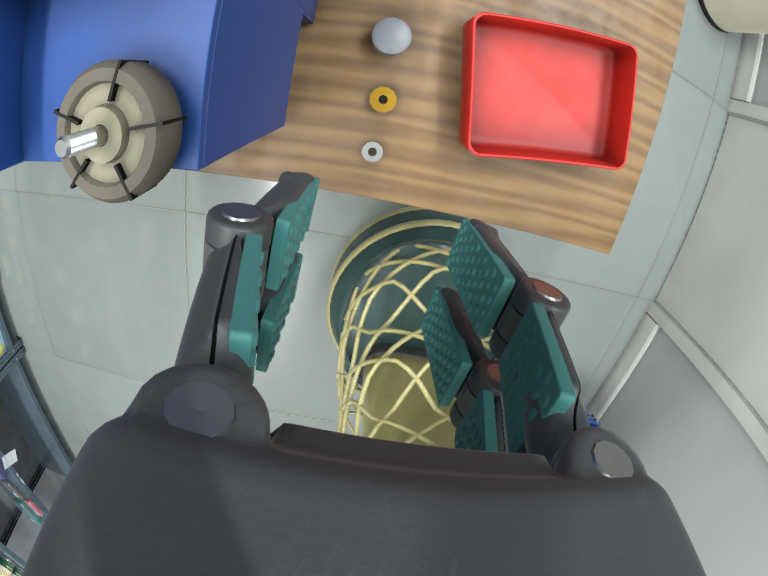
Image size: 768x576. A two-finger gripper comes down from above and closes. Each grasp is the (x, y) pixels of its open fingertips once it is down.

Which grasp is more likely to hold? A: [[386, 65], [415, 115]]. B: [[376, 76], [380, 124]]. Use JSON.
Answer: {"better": "B", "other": "slips"}

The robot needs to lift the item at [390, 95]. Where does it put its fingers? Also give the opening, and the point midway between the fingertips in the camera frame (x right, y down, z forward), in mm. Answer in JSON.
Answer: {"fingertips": [[359, 100], [405, 100]], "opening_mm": 44, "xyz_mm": [-1, -176, 329]}

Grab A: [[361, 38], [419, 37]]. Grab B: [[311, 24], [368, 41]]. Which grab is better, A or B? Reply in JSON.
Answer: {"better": "A", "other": "finger_hits_object"}

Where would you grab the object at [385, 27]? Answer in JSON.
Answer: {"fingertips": [[361, 29], [419, 48]]}

